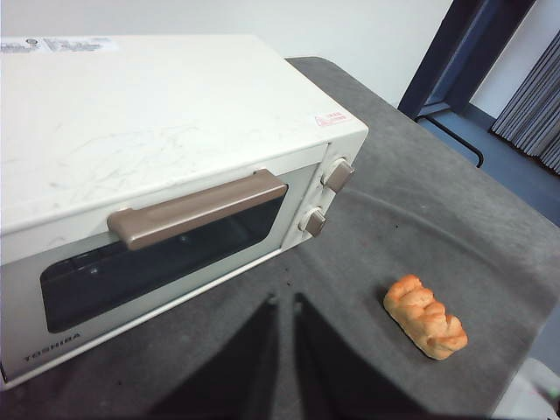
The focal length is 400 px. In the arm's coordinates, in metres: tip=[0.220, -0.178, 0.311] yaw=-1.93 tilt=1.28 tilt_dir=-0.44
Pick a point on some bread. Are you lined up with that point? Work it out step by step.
Bread: at (424, 317)
Spot straight below the gripper: below the image
Error right in the image ≈ 0.234 m
Error up in the image ≈ 0.218 m
Image right, in the arm's axes = (cos(yaw), sin(yaw)) = (cos(-1.93), sin(-1.93)) = (-0.352, -0.936)
Image up, in the arm's axes = (-sin(yaw), cos(yaw)) = (0.936, -0.352)
Move = error right × image right + error up × image up = 0.234 × (-0.352, -0.936) + 0.218 × (0.936, -0.352) = (0.122, -0.296) m
Goal = tip + move = (0.220, -0.178) + (0.122, -0.296) = (0.342, -0.474) m
Distance to move = √(0.122² + (-0.296)²) = 0.320 m
Lined up (within 0.02 m)? 0.320 ≥ 0.02, so no
